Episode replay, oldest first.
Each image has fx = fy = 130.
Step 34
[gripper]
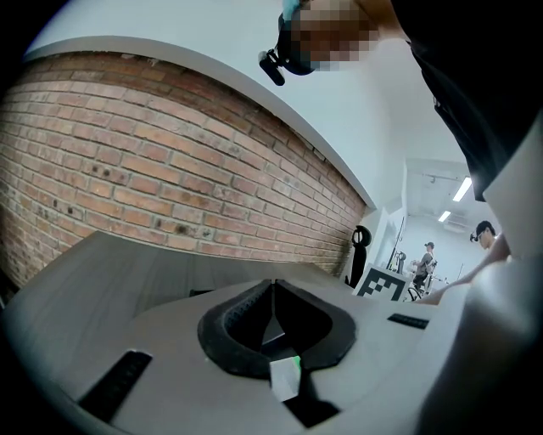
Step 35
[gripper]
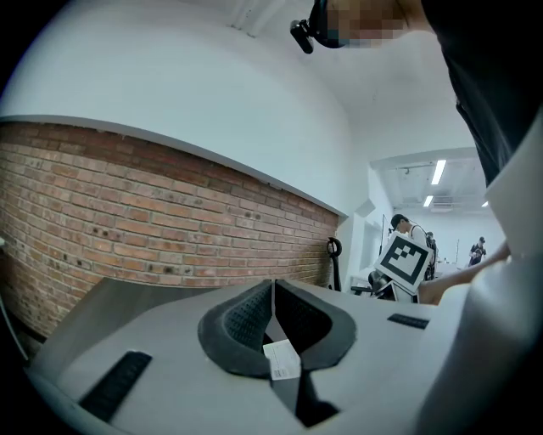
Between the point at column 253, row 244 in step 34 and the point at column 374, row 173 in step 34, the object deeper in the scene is the point at column 374, row 173 in step 34.
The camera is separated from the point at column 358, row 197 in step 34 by 112 centimeters.
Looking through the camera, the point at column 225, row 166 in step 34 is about 45 centimeters away.
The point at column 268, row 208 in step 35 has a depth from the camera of 82 centimeters.
